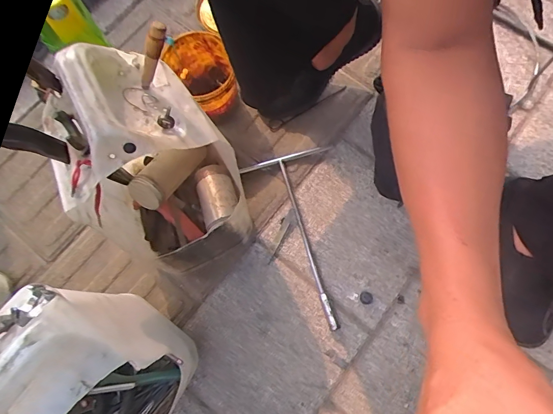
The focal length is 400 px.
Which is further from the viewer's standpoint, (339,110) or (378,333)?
(339,110)

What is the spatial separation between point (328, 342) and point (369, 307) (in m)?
0.089

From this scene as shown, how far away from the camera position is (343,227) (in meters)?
0.701

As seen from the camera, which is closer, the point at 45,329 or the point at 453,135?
the point at 453,135

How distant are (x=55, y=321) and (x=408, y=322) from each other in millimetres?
518

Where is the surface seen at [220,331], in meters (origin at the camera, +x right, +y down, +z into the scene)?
(-0.092, 0.203, 0.651)

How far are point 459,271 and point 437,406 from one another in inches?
3.47

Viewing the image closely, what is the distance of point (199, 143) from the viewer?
44.8 cm

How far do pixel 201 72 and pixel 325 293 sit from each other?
0.456 meters

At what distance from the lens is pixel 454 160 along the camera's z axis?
294 millimetres

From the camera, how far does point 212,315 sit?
659mm

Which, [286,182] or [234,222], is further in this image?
[286,182]

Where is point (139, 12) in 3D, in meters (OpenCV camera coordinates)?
(-0.275, -0.389, 0.799)

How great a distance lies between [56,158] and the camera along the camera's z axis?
44.8 cm

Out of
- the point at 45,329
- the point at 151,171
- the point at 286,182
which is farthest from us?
the point at 286,182

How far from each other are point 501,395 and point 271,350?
452mm

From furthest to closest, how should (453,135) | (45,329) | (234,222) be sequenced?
(234,222)
(45,329)
(453,135)

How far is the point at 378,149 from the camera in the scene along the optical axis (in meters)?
0.652

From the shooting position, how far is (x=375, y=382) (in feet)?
2.064

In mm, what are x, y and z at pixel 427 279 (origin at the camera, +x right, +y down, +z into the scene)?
(114, 55, 300)

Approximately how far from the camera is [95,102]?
395mm

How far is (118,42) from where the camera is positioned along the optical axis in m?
0.782

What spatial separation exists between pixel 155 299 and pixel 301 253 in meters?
0.257
